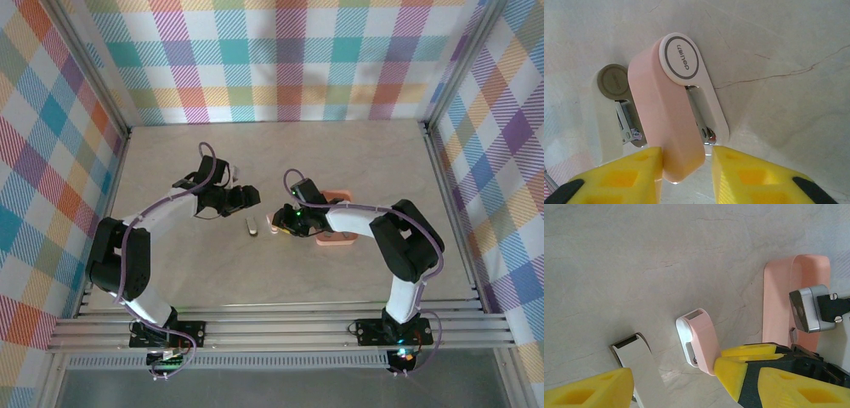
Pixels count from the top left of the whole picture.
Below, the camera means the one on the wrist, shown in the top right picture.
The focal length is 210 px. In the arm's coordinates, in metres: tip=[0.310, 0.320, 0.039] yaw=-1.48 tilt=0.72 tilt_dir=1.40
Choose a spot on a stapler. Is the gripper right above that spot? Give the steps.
Stapler: pixel (667, 125)
Spot straight below the gripper: (686, 156)
Gap right in the image ~ -0.007 m
Gap up in the image ~ 0.016 m
Image right, in the arm's axes = (cos(yaw), sin(yaw)) = (cos(-1.48), sin(-1.48)) = (0.091, -0.996)
Image up, in the arm's axes = (-sin(yaw), cos(yaw)) = (0.996, 0.091)
Move = gap right * image right + gap up * image up = -0.007 * (0.091, -0.996) + 0.016 * (0.996, 0.091) = (0.015, 0.008) m
Target = tip + move = (0.310, 0.320) + (0.015, 0.008) = (0.325, 0.328) m
Length of the move = sqrt(0.015**2 + 0.008**2) = 0.017 m
Lined up (within 0.02 m)? 0.017 < 0.02, so yes
